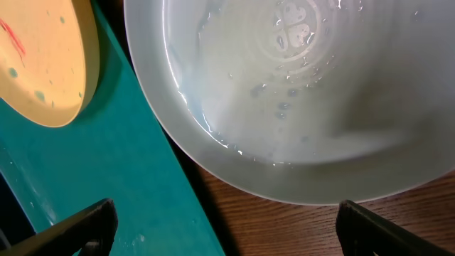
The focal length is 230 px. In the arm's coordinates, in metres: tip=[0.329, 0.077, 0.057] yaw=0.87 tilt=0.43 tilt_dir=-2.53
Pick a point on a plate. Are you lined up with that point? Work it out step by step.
Plate: pixel (50, 50)
Spot straight below the gripper: (264, 154)
Gap right in the picture ≈ -0.196 m
Gap up in the picture ≈ 0.062 m
Picture right, in the arm's axes = (cos(yaw), sin(yaw)) = (cos(0.87), sin(0.87)) = (0.645, 0.764)
Picture up, in the arm's axes = (-sin(yaw), cos(yaw)) = (-0.764, 0.645)
Move = gap right · picture right + gap up · picture up = -0.196 · (0.645, 0.764) + 0.062 · (-0.764, 0.645) = (-0.174, -0.110) m
Goal = tip + move = (0.329, 0.077) + (-0.174, -0.110) = (0.155, -0.033) m
Length of the move = √((-0.174)² + (-0.110)²) = 0.206 m
Lined up (within 0.02 m)? 0.206 ≥ 0.02, so no
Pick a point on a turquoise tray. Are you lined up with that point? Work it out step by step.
Turquoise tray: pixel (89, 161)
Spot straight below the gripper: (264, 154)
Gap right in the picture ≈ -0.182 m
Gap up in the picture ≈ -0.045 m
Picture right, in the arm's axes = (cos(yaw), sin(yaw)) = (cos(0.87), sin(0.87)) = (0.645, 0.764)
Picture up, in the arm's axes = (-sin(yaw), cos(yaw)) = (-0.764, 0.645)
Move = gap right · picture right + gap up · picture up = -0.182 · (0.645, 0.764) + (-0.045) · (-0.764, 0.645) = (-0.083, -0.168) m
Goal = tip + move = (0.329, 0.077) + (-0.083, -0.168) = (0.246, -0.091) m
Length of the move = √((-0.083)² + (-0.168)²) = 0.187 m
Lined up (within 0.02 m)? 0.187 ≥ 0.02, so no
